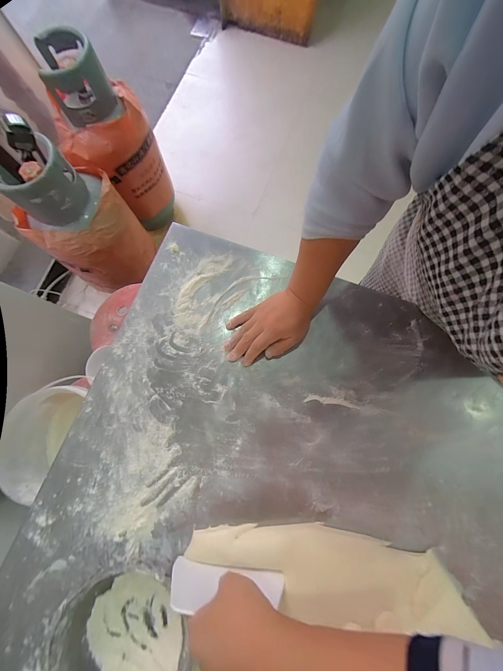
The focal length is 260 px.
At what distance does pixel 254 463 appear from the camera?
401 millimetres

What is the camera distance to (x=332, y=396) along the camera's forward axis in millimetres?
418

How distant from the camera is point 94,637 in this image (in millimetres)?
356

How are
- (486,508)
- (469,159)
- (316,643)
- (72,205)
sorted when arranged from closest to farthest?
(469,159) → (316,643) → (486,508) → (72,205)

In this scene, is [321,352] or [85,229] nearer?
[321,352]

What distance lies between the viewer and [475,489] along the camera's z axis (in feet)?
1.279

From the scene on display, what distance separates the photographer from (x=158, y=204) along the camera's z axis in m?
1.161

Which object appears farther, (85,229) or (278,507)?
(85,229)

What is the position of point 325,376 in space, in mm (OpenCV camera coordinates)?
(124, 68, 428)

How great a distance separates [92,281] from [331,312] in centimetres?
97.4

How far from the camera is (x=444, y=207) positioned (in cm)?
20.4

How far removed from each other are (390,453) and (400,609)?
183 millimetres

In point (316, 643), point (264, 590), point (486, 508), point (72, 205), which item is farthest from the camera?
point (72, 205)

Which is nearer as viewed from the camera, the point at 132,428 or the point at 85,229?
the point at 132,428

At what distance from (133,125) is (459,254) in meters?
1.117

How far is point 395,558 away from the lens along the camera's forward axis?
0.357 m

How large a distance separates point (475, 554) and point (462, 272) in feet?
1.401

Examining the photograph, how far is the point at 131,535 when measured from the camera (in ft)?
1.265

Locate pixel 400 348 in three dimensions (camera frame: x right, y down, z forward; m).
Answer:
(0.253, 0.023, 0.433)

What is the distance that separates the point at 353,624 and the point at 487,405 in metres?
0.366

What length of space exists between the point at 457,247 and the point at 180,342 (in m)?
0.385

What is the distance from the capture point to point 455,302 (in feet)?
0.769

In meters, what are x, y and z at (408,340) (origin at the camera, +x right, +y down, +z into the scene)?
(0.268, 0.008, 0.435)
